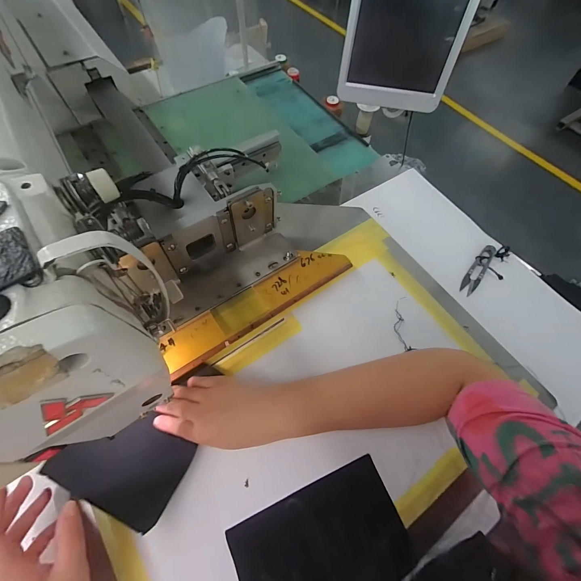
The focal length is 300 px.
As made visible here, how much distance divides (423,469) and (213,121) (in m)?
0.68

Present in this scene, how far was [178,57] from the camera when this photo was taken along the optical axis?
712mm

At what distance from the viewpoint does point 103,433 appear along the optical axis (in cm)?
25.2

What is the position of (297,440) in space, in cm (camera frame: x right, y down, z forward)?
(0.9, 17.9, 35.6)

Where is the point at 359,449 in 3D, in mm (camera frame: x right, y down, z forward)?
(82, 187, 352)

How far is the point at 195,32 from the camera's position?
68.8cm

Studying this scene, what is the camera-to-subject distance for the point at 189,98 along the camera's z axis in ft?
2.03

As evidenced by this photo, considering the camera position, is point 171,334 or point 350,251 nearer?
point 171,334

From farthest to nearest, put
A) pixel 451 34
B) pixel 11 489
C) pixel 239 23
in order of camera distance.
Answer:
pixel 239 23, pixel 451 34, pixel 11 489

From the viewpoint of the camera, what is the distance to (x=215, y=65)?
0.74 metres

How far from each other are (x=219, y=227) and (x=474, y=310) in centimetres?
37.7

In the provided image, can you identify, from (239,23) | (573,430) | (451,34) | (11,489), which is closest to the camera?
(573,430)

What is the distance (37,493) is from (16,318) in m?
0.27

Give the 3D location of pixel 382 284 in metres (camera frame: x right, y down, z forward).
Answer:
(0.136, -0.009, 0.441)

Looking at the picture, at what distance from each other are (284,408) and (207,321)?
0.14 meters

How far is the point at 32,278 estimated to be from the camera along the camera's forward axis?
5.71 inches

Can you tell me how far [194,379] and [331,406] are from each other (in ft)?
0.53

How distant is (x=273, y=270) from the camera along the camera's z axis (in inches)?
16.25

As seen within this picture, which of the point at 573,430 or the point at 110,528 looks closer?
the point at 573,430

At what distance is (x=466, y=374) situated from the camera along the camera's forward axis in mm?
327

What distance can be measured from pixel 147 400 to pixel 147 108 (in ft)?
1.92

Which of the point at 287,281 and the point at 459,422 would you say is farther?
the point at 287,281

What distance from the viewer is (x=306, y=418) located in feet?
1.08
